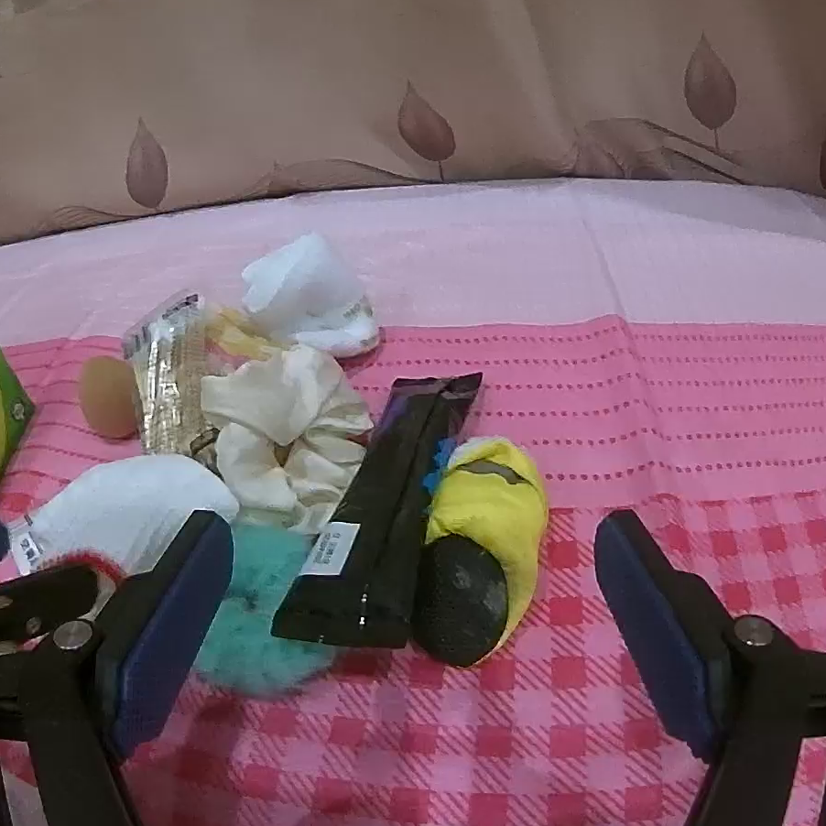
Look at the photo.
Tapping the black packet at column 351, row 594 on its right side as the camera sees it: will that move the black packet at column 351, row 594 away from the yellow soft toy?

Yes.

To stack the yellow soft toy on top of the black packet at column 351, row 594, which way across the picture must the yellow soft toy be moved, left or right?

Left.

